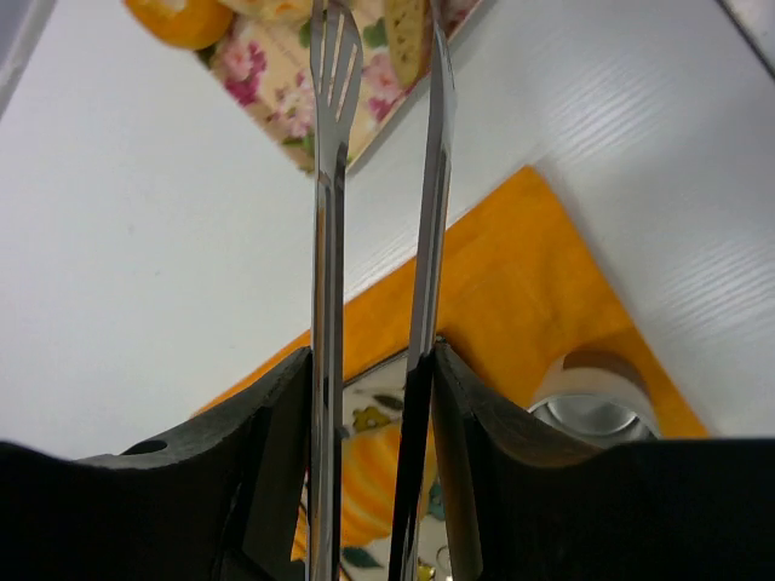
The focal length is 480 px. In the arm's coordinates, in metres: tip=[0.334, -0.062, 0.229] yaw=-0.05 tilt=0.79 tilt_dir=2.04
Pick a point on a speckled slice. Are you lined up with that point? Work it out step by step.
Speckled slice: pixel (406, 34)
Where the gripper would land, going straight down: (510, 268)
Gap right in the image: about -0.055 m
Gap up in the image: about 0.138 m
Image right, in the arm's axes = (cos(yaw), sin(yaw)) = (cos(-0.05), sin(-0.05)) = (0.999, -0.050)
Image up, in the arm's axes = (-sin(yaw), cos(yaw)) = (0.050, 0.999)
Move = gap right * image right + gap up * image up = -0.055 * (0.999, -0.050) + 0.138 * (0.050, 0.999) = (-0.048, 0.141) m
New position = tip + move = (0.334, -0.062) + (-0.048, 0.141) = (0.286, 0.079) m
Distance to move = sqrt((-0.048)^2 + 0.141^2) = 0.149 m
Lined up (within 0.02 m)? 0.149 >= 0.02, so no
